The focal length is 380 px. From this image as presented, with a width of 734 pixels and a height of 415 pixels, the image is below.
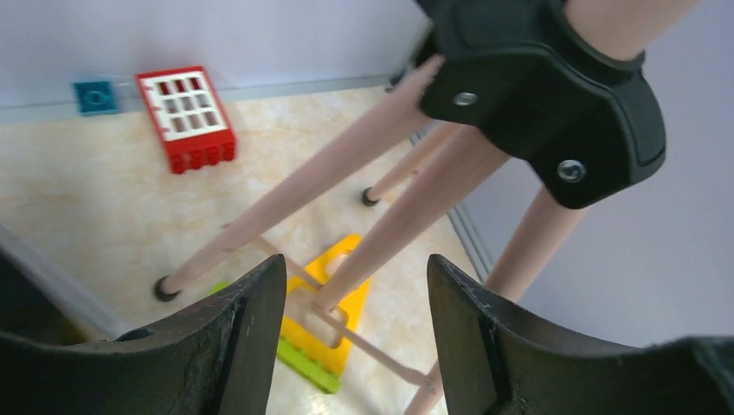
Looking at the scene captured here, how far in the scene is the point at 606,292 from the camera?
0.356m

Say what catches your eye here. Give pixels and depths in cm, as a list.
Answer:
- red toy (186,117): 34.9 cm

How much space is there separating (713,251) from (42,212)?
530 millimetres

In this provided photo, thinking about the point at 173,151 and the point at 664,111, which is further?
the point at 173,151

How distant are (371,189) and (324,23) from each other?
19.5 centimetres

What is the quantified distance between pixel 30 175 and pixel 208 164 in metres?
0.141

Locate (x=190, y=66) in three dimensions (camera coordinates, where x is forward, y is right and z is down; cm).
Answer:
(38.9, -18.5, -15.1)

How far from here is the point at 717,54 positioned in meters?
0.250

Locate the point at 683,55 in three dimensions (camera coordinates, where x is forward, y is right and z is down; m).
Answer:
(0.265, 0.227, -0.111)

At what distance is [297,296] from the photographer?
1.123ft

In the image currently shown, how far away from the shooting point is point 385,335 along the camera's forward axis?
14.19 inches

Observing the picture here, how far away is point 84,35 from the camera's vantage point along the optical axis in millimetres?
316

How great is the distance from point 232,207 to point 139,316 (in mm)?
120

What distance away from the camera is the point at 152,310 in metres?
0.302

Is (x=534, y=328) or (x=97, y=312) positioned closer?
(x=534, y=328)

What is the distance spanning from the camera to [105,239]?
0.313 m

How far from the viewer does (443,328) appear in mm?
119

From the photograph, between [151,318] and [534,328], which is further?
[151,318]
